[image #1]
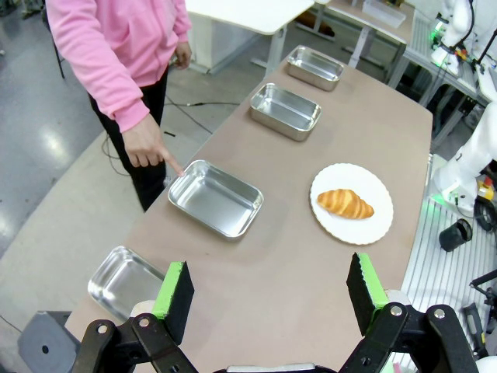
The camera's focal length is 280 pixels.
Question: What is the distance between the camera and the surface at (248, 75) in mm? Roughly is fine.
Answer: 2200 mm

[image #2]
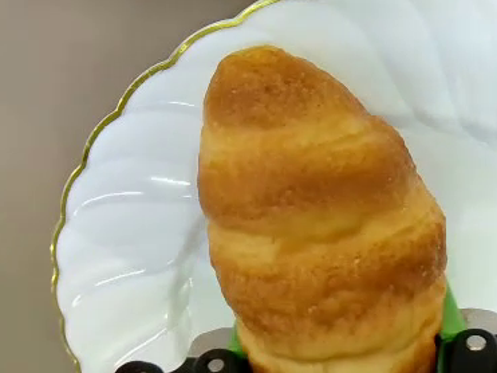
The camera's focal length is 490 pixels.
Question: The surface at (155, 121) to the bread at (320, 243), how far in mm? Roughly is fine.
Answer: 55 mm

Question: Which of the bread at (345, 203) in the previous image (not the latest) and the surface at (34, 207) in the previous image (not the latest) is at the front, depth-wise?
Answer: The bread at (345, 203) in the previous image (not the latest)

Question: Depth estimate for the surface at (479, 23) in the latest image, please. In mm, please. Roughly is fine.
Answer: 106 mm

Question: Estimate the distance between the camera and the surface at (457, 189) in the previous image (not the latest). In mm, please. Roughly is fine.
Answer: 836 mm

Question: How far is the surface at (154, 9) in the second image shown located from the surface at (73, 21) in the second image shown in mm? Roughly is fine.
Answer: 25 mm

